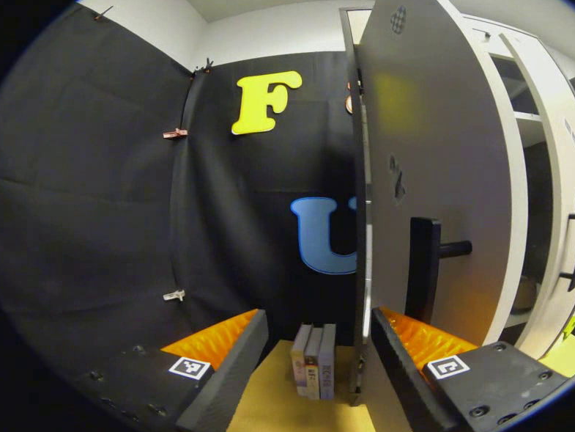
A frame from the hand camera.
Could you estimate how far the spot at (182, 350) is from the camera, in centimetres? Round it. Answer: About 9 cm from the camera.
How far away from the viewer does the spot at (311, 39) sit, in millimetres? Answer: 817 mm.
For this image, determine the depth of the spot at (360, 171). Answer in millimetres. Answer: The depth is 335 mm.
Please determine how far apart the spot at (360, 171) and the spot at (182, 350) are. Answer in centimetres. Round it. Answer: I'd say 33 cm.
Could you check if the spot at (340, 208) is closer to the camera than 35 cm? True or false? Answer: false
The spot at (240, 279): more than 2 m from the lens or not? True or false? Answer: false
